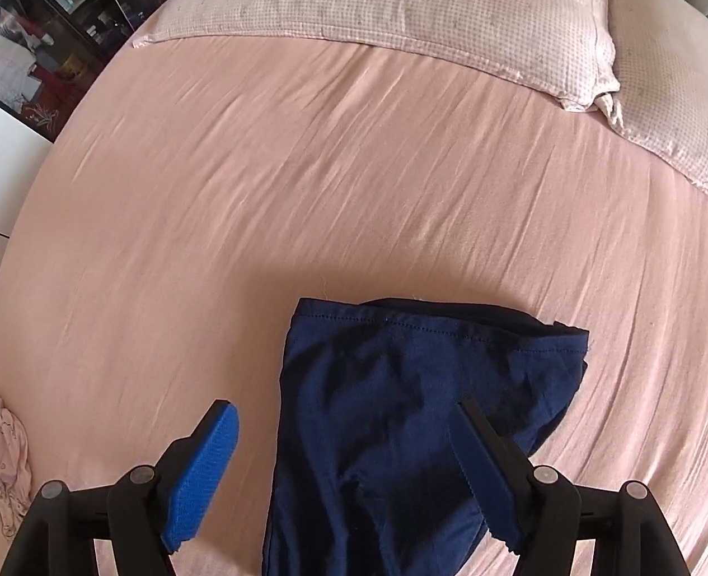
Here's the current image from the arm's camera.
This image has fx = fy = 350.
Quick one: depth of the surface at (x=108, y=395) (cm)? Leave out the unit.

29.0

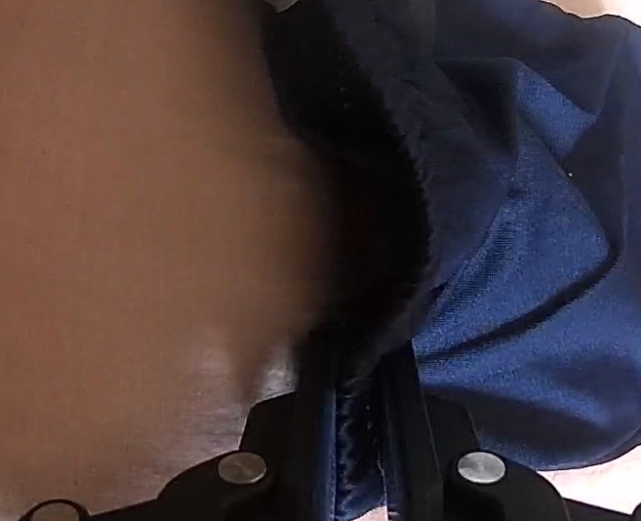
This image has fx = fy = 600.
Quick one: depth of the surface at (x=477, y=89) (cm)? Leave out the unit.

13.7

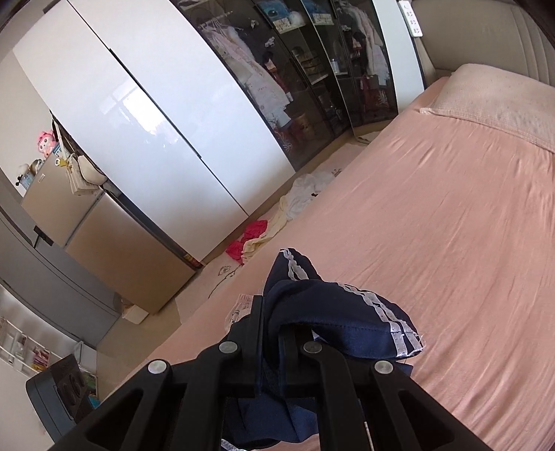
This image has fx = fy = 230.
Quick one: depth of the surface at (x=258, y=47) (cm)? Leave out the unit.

92.3

